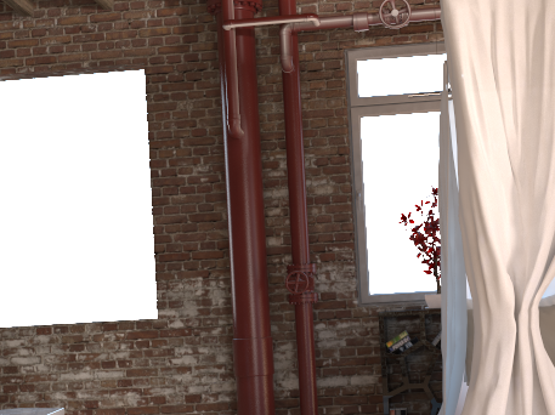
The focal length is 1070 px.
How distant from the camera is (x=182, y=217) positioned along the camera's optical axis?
7.60m

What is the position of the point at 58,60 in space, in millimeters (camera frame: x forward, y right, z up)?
(7828, -1549, 1041)

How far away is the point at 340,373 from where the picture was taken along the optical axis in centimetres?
734

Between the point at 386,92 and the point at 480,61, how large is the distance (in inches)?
146

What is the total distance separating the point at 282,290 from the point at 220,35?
1.78m

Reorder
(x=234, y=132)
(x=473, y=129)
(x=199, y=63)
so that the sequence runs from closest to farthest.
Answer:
1. (x=473, y=129)
2. (x=234, y=132)
3. (x=199, y=63)

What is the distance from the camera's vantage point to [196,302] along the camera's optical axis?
7.54m

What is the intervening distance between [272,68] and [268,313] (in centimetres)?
172

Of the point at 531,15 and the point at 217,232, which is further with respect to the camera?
the point at 217,232

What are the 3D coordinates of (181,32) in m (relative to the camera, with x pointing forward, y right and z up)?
(7.69, -0.67, 1.23)

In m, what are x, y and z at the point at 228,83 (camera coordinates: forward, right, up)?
(7.12, -0.32, 0.81)

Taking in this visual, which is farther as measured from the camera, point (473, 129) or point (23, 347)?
point (23, 347)

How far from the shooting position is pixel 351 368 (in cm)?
732

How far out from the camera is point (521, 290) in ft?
12.5

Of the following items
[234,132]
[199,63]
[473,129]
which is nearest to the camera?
[473,129]

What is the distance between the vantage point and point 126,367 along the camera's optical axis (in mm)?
7586

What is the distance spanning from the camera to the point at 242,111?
7.26 metres

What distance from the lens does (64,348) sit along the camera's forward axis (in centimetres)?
767

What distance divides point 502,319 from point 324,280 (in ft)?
12.1

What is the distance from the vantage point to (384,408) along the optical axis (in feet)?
22.9

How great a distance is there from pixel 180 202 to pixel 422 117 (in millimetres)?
1791

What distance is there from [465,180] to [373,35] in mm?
3787
